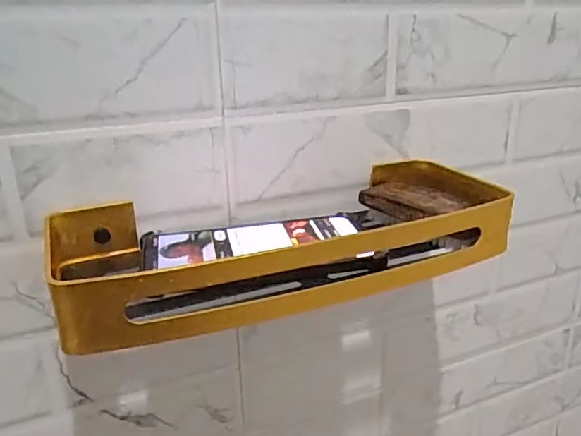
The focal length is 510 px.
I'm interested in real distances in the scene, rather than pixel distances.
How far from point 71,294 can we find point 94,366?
0.164 metres

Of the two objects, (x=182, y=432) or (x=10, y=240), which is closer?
(x=10, y=240)

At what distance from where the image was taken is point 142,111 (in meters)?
0.363

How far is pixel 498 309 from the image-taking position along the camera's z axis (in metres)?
0.589

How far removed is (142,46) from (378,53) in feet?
0.627

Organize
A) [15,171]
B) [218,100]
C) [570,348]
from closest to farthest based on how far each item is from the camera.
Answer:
[15,171] < [218,100] < [570,348]

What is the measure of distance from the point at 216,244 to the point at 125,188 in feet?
0.257

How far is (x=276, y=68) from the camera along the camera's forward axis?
39.3cm

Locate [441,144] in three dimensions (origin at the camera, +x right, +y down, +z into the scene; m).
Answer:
(0.142, -0.069, 0.485)

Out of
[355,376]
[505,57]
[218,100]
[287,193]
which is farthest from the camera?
[355,376]

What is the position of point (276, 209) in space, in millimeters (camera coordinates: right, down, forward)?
(-12, -7, 431)

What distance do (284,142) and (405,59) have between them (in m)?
0.129

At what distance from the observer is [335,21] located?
1.316ft

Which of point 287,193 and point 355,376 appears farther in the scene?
point 355,376

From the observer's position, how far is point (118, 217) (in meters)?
0.376

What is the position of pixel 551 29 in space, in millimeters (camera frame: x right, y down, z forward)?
(251, -181, 493)

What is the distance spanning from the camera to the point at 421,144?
47.6 cm

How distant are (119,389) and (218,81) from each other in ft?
0.852

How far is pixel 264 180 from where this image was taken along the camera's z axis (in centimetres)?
41.8

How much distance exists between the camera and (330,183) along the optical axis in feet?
1.459

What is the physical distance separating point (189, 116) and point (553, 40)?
1.198ft

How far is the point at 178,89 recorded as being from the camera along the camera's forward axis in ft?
1.211

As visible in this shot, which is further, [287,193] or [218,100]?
[287,193]
